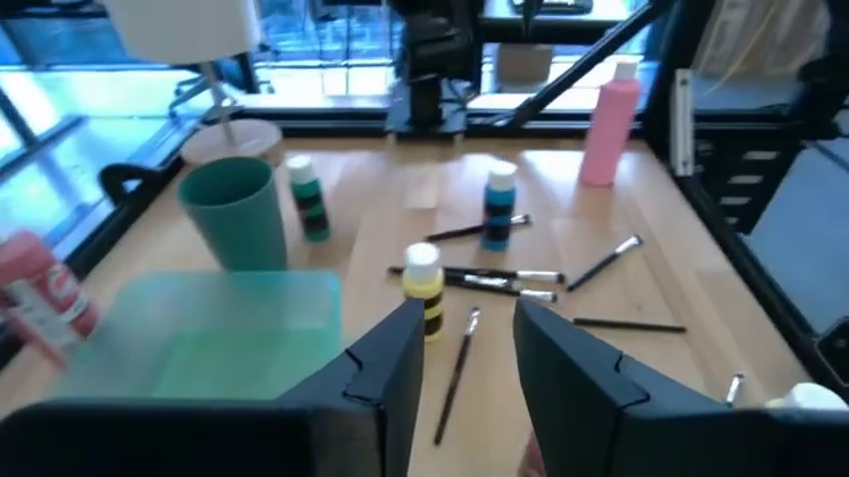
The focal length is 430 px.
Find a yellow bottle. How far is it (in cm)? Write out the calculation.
Location: (422, 278)
Opposite edges: (405, 292), (442, 292)
Span in the image = 442 - 405 = 37 px
Physical span ≈ 3.1 cm
Depth = focal length · physical span / span in the image = 430 · 3.1 / 37 = 36.0 cm
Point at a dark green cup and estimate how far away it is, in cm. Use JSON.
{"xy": [216, 190], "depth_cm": 41.5}
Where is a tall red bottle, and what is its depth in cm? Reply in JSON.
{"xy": [48, 310], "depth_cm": 32.2}
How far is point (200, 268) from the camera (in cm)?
47.7
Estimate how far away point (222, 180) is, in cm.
41.5
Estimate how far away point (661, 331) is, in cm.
40.3
